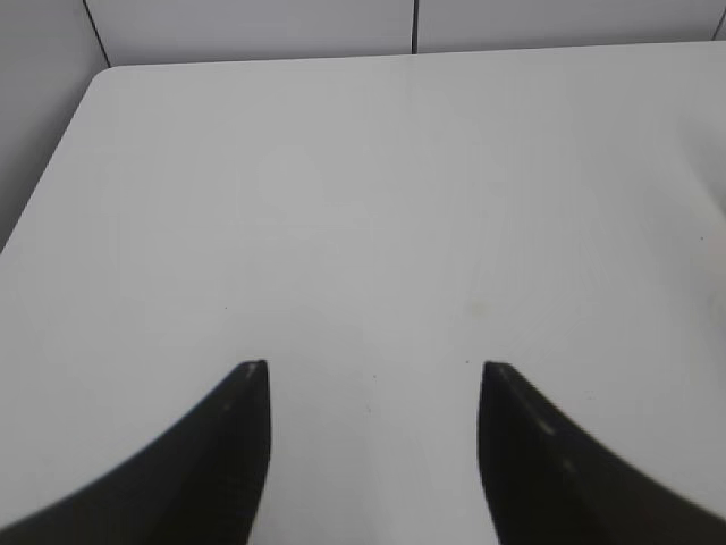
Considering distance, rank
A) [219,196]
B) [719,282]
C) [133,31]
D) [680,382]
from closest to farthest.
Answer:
[680,382]
[719,282]
[219,196]
[133,31]

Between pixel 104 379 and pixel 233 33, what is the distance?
43.6 centimetres

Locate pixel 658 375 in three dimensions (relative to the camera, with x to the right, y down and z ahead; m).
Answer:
(0.200, 0.082, 0.381)

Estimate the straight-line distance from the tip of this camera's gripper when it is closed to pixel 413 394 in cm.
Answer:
26.6

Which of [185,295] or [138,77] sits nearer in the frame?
[185,295]

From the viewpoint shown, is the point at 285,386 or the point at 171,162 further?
the point at 171,162

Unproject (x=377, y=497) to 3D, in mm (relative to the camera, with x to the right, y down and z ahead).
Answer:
(8, 145, 333)

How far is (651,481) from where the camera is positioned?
77 mm

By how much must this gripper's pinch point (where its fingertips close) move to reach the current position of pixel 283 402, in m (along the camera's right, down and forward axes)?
(-0.056, 0.068, 0.255)

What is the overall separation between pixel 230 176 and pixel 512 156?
0.902 ft

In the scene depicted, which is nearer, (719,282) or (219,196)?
(719,282)

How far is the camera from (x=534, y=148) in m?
0.556

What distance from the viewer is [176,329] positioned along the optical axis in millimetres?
419

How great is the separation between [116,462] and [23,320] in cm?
15.1

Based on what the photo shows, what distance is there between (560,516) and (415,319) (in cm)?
34.3

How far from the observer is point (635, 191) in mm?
508

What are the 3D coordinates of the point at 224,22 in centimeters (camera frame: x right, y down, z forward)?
(-16.0, -26.6, 64.6)

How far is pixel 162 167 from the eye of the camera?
55.1 centimetres

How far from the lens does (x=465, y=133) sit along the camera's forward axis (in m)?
0.576

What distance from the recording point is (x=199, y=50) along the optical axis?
2.198 feet

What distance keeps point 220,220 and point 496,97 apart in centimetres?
33.3

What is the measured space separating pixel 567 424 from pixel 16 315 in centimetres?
45.0

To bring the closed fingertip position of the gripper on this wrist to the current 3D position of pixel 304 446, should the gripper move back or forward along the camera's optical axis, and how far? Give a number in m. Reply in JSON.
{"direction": "forward", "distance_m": 0.234}

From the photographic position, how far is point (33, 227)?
1.619 feet

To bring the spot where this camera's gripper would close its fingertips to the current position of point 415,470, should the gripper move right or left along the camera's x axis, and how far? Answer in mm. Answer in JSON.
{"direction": "right", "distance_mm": 30}

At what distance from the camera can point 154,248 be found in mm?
476

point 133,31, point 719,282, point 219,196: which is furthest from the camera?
point 133,31
